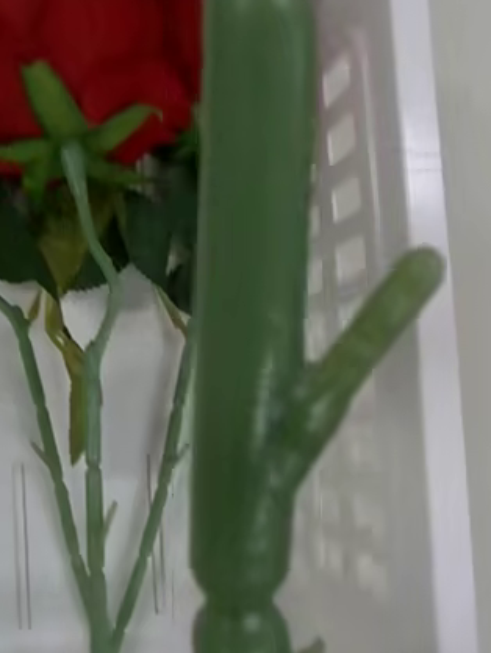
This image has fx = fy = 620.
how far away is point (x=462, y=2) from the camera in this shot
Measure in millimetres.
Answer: 368 mm
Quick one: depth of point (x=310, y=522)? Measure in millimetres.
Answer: 286 mm
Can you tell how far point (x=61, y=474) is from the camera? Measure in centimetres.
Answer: 27.4 cm
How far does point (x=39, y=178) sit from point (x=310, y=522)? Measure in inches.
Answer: 7.6 in
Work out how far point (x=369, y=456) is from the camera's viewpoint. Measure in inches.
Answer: 9.5 in
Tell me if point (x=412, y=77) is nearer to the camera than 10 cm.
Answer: no
